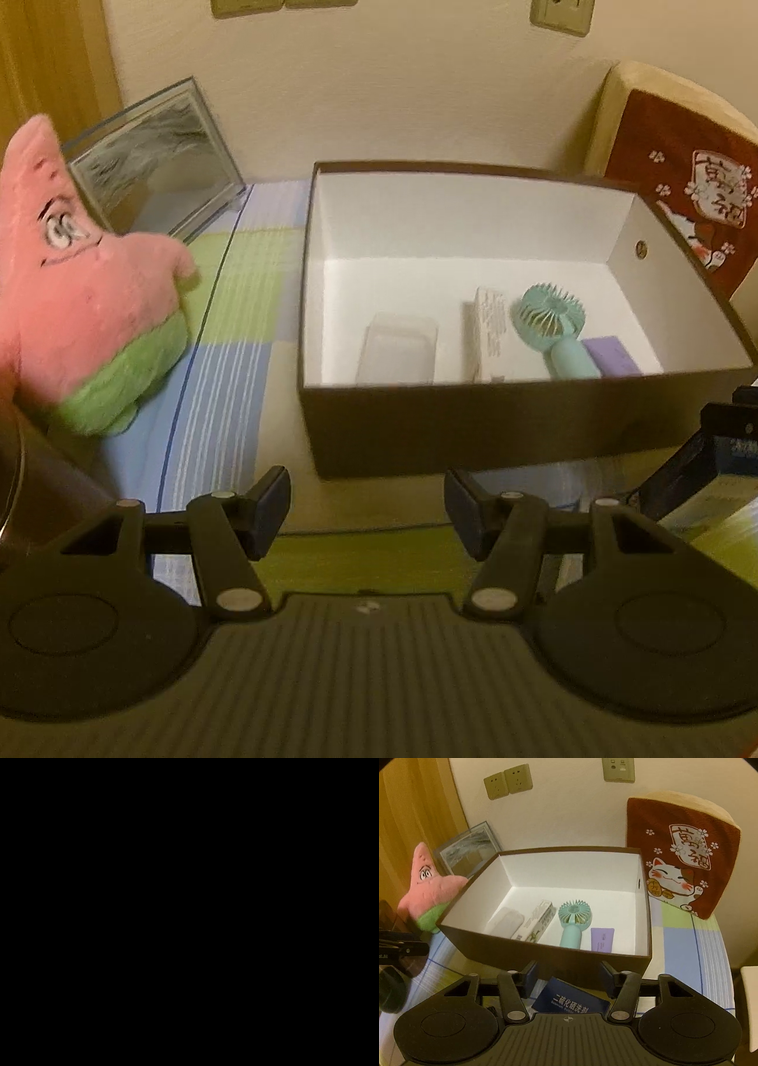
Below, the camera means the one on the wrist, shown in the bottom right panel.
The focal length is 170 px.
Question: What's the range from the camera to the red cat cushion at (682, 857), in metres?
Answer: 0.271 m

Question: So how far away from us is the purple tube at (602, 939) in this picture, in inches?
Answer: 12.5 in

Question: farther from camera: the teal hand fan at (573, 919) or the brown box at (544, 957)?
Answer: The teal hand fan

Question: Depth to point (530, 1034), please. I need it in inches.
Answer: 1.9 in

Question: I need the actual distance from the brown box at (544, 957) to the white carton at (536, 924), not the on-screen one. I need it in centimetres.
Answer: 12.8 cm

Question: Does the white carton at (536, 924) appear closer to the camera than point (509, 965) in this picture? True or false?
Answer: False

